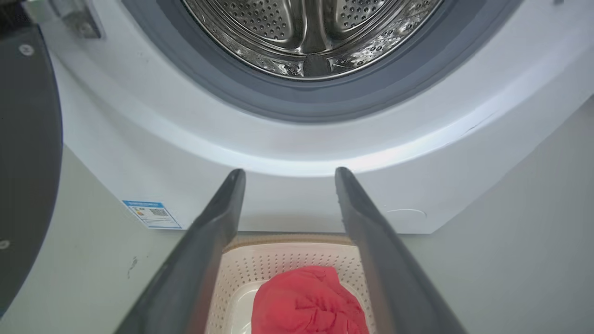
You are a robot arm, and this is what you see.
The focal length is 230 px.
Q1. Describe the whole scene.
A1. A white front-loading washing machine stands with its door open, showing part of a shiny metal drum. Below it on the pale floor is a light-coloured basket with a crumpled red cloth inside. Two dark gripper fingers reach into the view from the bottom.

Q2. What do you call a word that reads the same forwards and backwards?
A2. It is called a palindrome.

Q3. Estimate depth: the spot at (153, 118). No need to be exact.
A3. Close to 26 cm.

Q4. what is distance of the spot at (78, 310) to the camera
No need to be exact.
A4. 39 cm or so.

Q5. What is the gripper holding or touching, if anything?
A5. Nothing; its fingers are open.

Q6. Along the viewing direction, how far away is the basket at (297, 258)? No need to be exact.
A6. Somewhere near 38 cm.

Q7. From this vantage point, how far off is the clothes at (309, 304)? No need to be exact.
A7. Around 31 cm.

